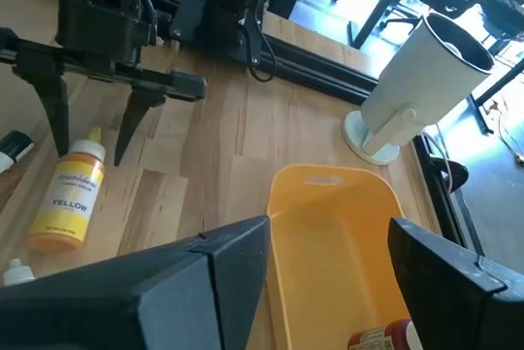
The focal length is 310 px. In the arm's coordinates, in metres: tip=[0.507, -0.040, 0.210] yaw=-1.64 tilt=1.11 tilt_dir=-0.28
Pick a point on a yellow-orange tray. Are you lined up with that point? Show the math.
Yellow-orange tray: at (327, 244)
Spot straight below the gripper: below the picture
Gap right in the picture ≈ 0.106 m
Gap up in the picture ≈ 0.119 m
Picture right, in the arm's axes = (cos(yaw), sin(yaw)) = (cos(-1.64), sin(-1.64)) = (-0.069, -0.998)
Picture up, in the arm's axes = (-sin(yaw), cos(yaw)) = (0.998, -0.069)
Move = gap right × picture right + gap up × picture up = 0.106 × (-0.069, -0.998) + 0.119 × (0.998, -0.069) = (0.111, -0.114) m
New position = tip + move = (0.507, -0.040) + (0.111, -0.114) = (0.618, -0.154) m
Distance to move = √(0.111² + (-0.114)²) = 0.159 m
Lined up (within 0.02 m)? 0.159 ≥ 0.02, so no
